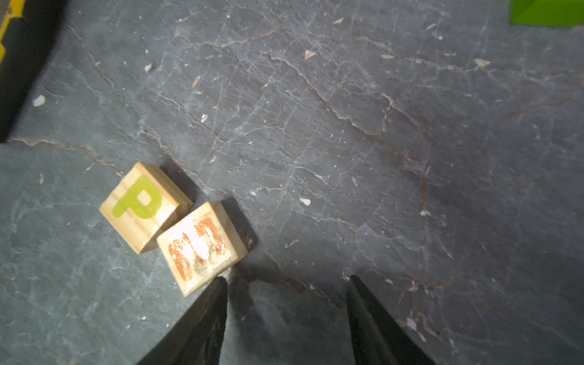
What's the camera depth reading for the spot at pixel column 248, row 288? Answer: 4.1 in.
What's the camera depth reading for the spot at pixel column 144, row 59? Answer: 4.8 in.
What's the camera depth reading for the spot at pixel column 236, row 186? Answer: 4.3 in.
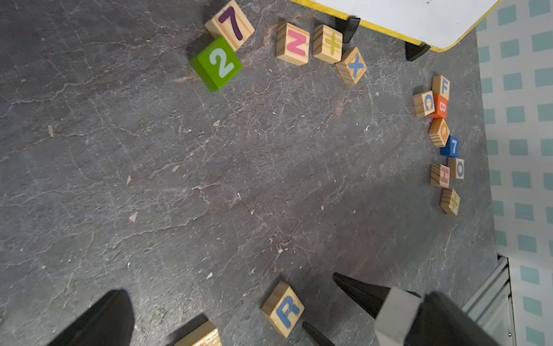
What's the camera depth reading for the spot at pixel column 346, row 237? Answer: 14.2 in.
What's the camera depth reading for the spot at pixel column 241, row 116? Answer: 10.6 in.
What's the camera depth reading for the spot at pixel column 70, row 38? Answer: 7.4 in.
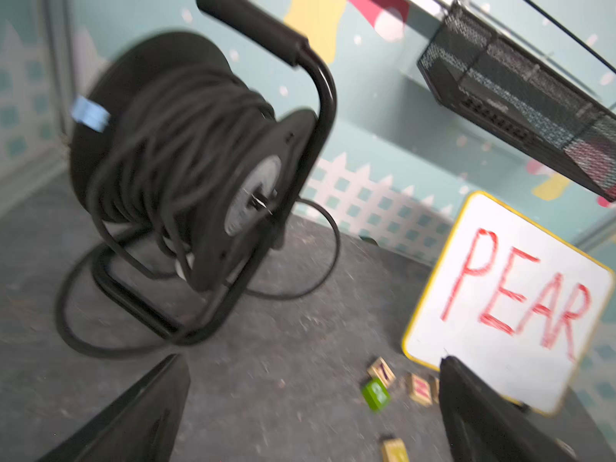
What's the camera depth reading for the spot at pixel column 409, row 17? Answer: 16.0 in.
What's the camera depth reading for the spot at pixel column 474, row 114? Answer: 12.8 in.
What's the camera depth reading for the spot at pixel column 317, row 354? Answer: 15.1 in.
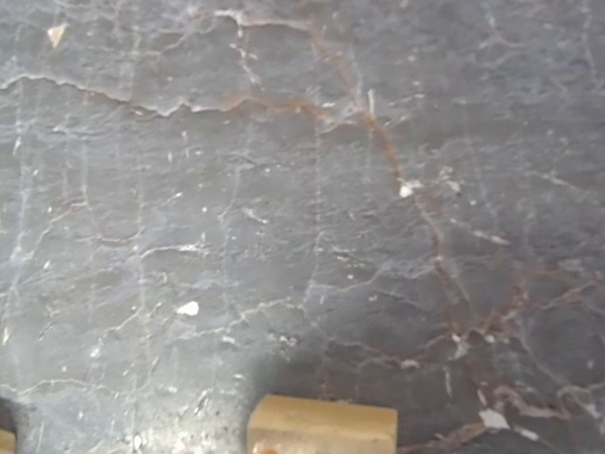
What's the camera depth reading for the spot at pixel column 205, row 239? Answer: 4.7 in.
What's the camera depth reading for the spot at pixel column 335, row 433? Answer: 3.9 in.
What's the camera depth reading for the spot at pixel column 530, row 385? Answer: 4.0 in.
